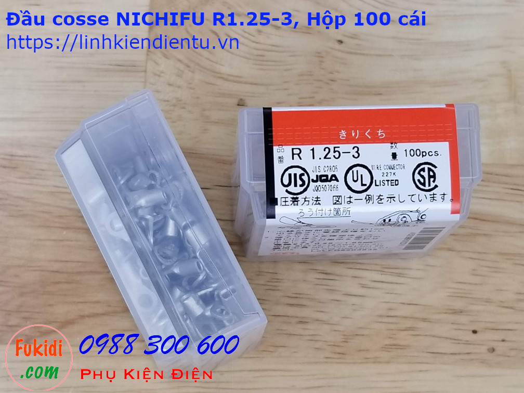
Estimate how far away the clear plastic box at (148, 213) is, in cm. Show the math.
Endpoints: (95, 114), (220, 363)
Actual size ≈ 6.6 cm
Size in the image = √((220 − 95)² + (363 − 114)²) = 279 px
Focal length ≈ 390 px
Distance from the camera = focal length × actual size / size in the image = 390 × 6.6 / 279 = 9.2 cm
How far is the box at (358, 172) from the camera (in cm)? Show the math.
Endpoints: (234, 182), (481, 175)
Actual size ≈ 6.7 cm
Size in the image = √((481 − 234)² + (182 − 175)²) = 247 px
Distance from the camera = focal length × actual size / size in the image = 390 × 6.7 / 247 = 10.6 cm
